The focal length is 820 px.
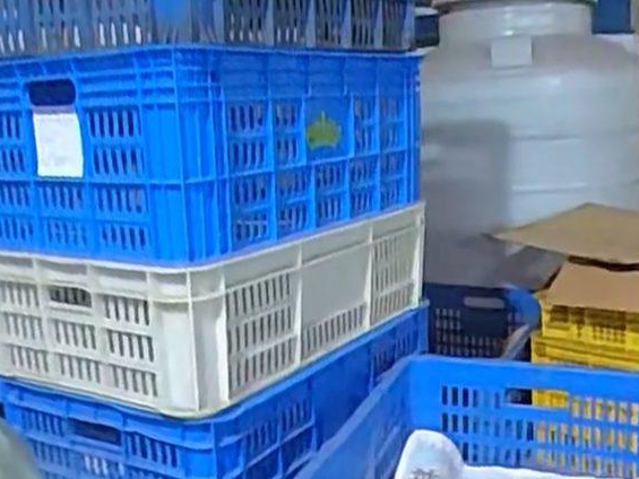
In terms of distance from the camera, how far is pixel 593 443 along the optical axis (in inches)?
46.27

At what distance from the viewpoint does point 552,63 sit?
6.555ft

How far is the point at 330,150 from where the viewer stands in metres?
1.047

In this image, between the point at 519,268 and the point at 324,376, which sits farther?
the point at 519,268

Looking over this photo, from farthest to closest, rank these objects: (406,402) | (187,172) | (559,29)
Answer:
(559,29) > (406,402) > (187,172)

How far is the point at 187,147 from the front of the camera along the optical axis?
2.785 ft

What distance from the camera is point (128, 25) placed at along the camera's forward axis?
0.856 m

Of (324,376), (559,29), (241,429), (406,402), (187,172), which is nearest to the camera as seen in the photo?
(187,172)

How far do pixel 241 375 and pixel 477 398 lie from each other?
1.396 ft

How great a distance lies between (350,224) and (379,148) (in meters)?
0.131

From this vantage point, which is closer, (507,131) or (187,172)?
(187,172)

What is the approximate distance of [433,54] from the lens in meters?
1.995

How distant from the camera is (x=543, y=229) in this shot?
190.0 centimetres

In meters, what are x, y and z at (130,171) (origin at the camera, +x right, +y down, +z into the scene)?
(-0.197, -0.072, 0.863)

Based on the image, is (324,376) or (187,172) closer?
(187,172)

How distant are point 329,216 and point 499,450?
18.12 inches

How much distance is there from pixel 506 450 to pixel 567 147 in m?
1.012

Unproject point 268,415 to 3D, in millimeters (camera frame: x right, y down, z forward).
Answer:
(-62, 214, 1002)

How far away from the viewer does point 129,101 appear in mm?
838

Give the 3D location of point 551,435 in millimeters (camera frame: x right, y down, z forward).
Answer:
(341, 289, 1205)

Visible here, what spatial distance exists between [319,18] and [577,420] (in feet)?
2.181

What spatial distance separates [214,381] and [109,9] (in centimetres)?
41.4

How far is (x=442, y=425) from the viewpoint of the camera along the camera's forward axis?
1257 millimetres
